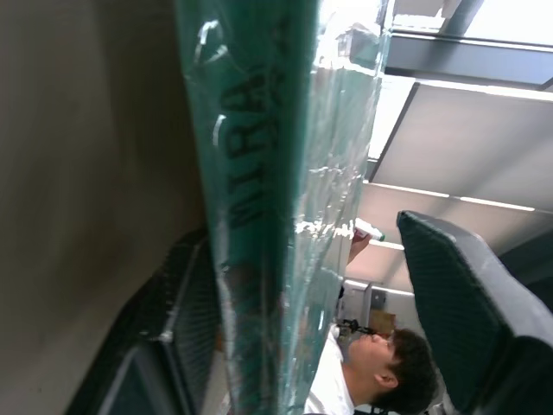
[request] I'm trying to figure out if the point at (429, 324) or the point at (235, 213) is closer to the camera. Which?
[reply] The point at (235, 213).
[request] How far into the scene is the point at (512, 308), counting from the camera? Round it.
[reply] About 6 centimetres from the camera.
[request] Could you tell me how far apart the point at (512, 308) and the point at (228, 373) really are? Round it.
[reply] I'd say 6 centimetres.
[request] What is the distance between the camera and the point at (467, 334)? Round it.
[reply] About 7 centimetres from the camera.
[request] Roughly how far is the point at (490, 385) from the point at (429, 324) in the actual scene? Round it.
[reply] Just about 2 centimetres.
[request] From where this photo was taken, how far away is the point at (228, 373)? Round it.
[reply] About 8 centimetres.
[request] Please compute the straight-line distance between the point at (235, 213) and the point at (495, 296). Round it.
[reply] Best guess: 5 centimetres.
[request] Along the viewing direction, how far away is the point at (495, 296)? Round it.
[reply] The point at (495, 296) sits about 6 centimetres away.
